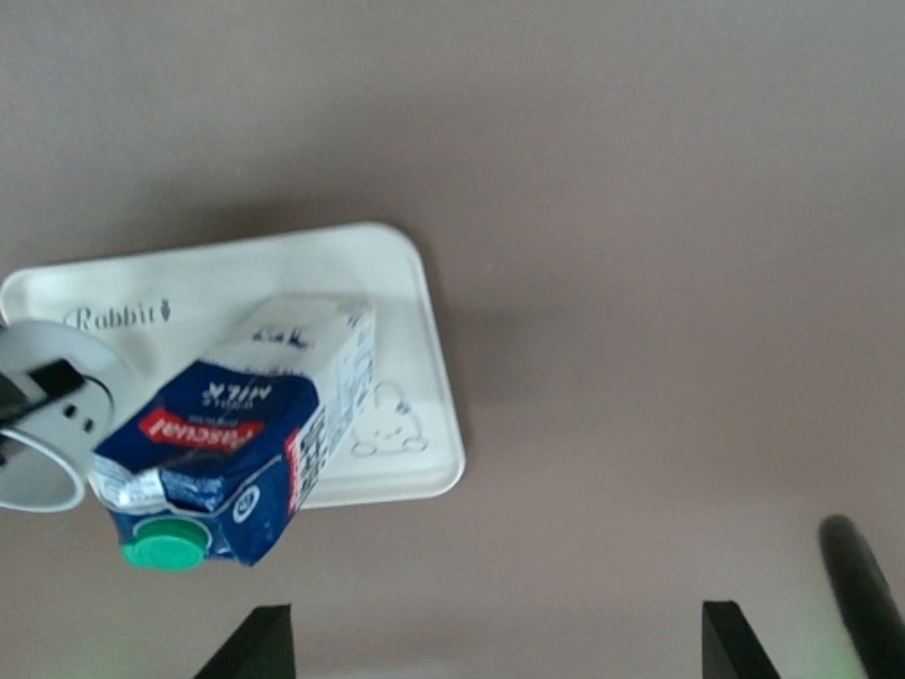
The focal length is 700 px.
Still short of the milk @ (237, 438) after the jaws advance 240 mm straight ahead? No
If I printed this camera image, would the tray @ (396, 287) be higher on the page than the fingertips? Yes.
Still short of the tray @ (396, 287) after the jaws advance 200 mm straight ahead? Yes
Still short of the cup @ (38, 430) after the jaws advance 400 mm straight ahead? No
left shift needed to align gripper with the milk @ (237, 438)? Yes
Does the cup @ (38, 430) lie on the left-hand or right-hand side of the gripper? It's left for the cup @ (38, 430).
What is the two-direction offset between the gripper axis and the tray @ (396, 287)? It's 8.7 cm left and 7.3 cm up.
